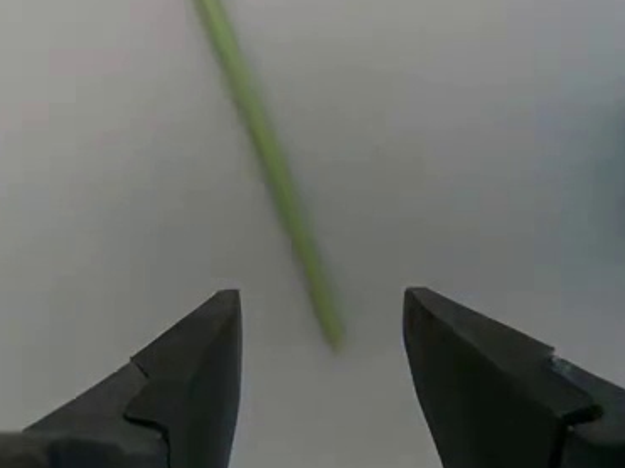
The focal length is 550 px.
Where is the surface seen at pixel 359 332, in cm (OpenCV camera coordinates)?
(1.3, 2.8, 15.8)

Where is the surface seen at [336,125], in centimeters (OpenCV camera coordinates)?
(0.6, -2.8, 14.1)

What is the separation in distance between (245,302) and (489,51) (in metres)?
0.09

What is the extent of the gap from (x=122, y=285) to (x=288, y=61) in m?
0.07

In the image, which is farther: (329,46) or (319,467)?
(319,467)

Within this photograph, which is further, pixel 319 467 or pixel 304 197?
pixel 319 467

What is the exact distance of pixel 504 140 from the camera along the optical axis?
14.9 cm

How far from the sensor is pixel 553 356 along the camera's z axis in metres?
0.08

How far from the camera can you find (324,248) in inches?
5.89

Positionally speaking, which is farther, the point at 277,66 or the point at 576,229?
the point at 576,229

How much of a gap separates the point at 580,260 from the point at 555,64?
0.183ft

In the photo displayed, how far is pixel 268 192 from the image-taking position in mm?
143

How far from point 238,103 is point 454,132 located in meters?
0.06

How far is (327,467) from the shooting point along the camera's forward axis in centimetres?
16.8

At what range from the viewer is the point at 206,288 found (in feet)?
0.48

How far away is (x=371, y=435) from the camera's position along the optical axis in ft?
0.55

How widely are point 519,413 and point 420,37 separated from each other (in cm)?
10.0

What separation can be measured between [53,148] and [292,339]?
82 mm

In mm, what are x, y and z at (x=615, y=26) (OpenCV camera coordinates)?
(78, -54, 145)

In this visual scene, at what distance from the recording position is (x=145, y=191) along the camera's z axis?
13.8 centimetres

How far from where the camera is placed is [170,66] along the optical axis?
13.1 cm
